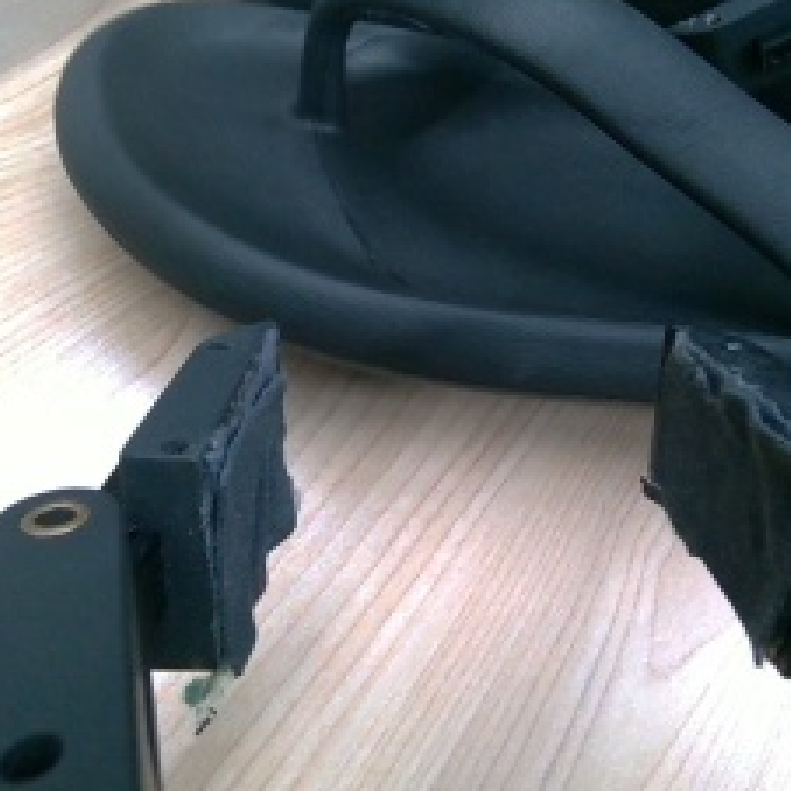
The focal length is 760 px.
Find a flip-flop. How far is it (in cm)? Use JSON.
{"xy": [495, 194], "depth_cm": 19.3}
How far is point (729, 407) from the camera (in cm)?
8.6
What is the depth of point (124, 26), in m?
0.181
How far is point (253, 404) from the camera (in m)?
0.087
